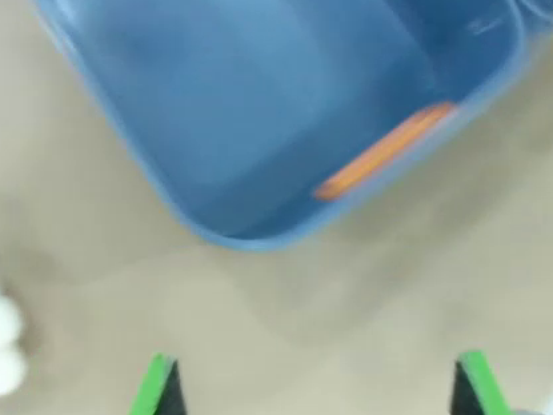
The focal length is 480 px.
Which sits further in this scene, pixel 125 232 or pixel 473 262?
pixel 473 262

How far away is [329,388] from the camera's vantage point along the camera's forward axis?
0.28 meters

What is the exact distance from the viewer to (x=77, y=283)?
0.26m

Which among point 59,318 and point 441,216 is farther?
point 441,216

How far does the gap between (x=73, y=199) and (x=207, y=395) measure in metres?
0.14

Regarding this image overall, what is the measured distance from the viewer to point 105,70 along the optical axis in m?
0.27

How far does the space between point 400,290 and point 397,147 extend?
0.381 ft

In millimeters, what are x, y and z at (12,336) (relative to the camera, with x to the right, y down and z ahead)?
(-138, 65, 219)

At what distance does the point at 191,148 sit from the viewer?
274mm

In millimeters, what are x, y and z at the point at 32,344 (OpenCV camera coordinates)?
(-143, 78, 249)

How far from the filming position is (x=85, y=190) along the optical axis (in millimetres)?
266

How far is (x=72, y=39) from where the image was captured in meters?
0.26

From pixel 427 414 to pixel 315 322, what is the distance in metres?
0.10

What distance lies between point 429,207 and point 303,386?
5.55 inches

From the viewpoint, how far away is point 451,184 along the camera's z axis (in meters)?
0.31

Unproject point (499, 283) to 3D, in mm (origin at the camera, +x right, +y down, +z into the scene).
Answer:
(157, 53, 314)

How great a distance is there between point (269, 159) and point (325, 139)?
37 millimetres

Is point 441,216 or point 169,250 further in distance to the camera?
point 441,216

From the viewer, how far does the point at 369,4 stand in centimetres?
30.1

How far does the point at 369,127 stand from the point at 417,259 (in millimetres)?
90

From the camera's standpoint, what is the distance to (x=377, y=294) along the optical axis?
0.968ft
